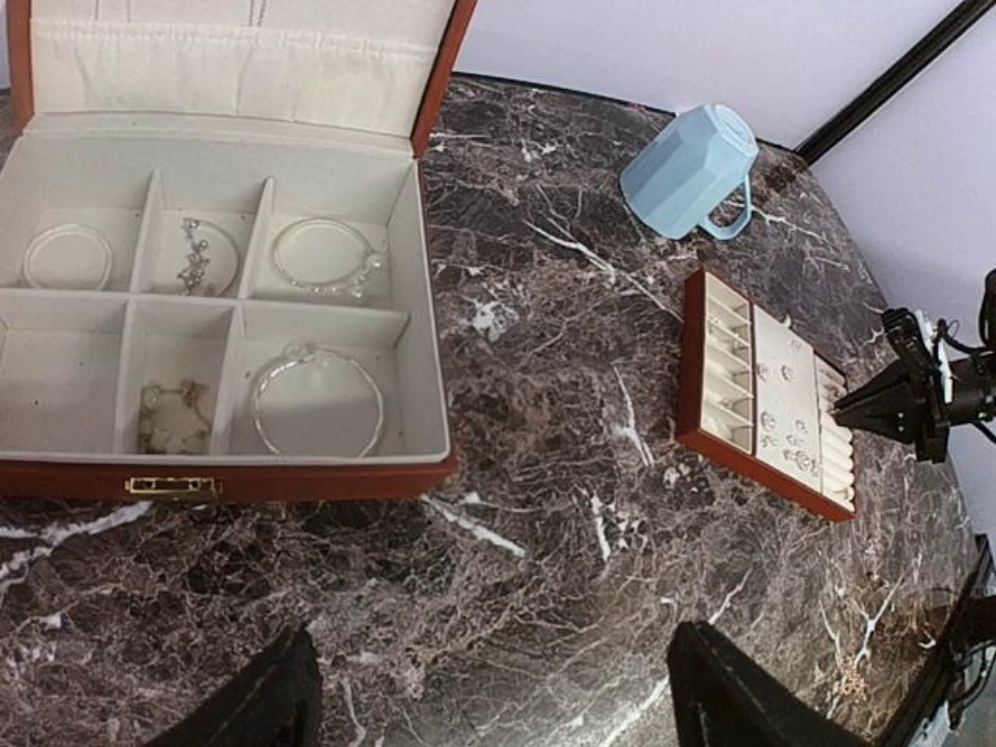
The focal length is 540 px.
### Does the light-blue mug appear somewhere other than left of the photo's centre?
yes

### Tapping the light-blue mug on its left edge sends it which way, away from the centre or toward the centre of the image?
away from the centre

